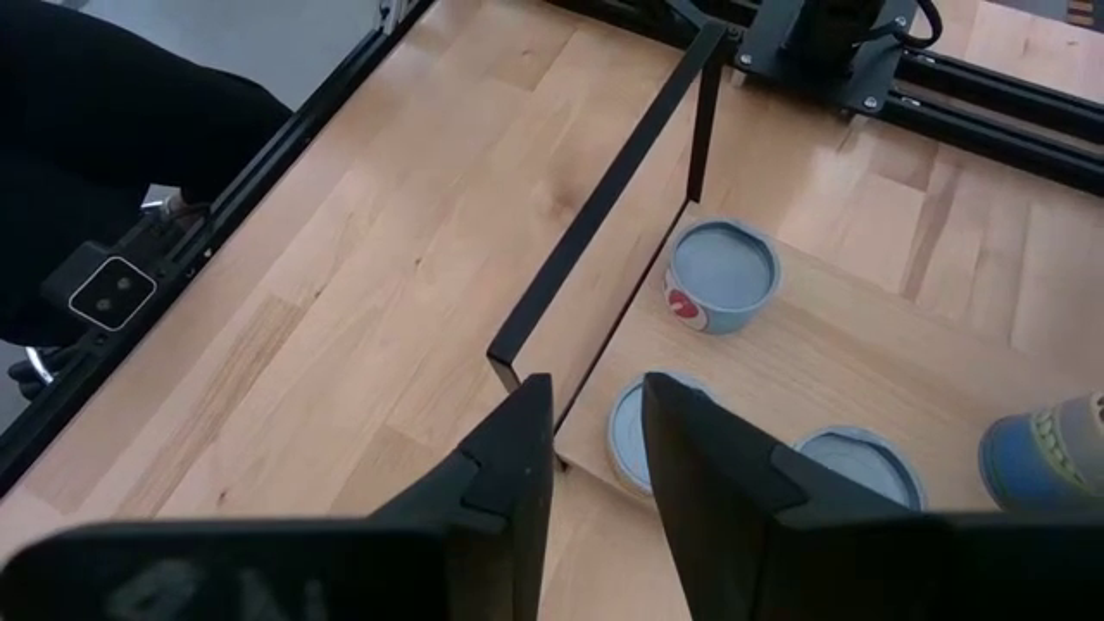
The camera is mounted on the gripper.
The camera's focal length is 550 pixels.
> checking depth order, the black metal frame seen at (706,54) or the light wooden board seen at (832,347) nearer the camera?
black metal frame
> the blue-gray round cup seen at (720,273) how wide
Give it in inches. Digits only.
2.4
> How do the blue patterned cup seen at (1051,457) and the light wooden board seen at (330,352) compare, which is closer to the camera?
blue patterned cup
